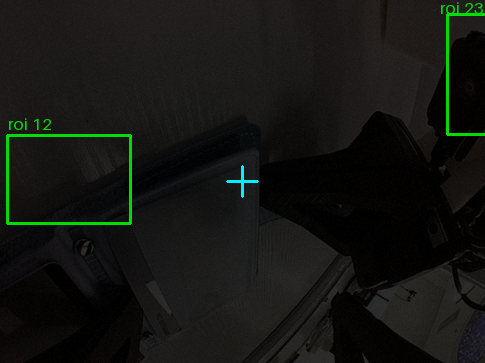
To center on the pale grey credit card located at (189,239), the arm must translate left.
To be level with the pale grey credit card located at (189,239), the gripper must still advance 1.6 cm.
